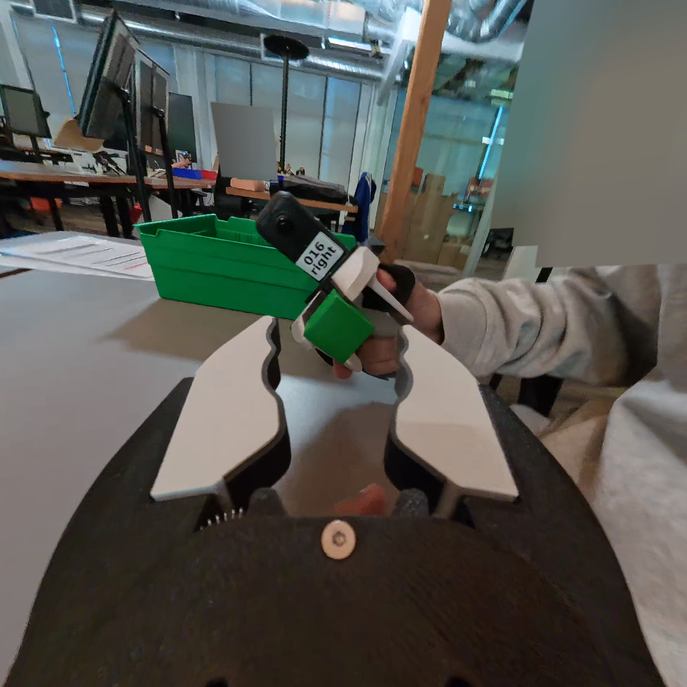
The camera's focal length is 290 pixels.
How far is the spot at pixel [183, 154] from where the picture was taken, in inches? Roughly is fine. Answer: 163 in
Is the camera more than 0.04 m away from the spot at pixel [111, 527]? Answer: Yes
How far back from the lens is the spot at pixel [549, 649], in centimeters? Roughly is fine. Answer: 4 cm
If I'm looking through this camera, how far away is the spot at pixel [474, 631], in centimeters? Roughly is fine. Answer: 4 cm
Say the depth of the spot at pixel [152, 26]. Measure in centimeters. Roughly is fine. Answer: 478 cm
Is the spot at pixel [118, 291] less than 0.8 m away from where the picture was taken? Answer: Yes
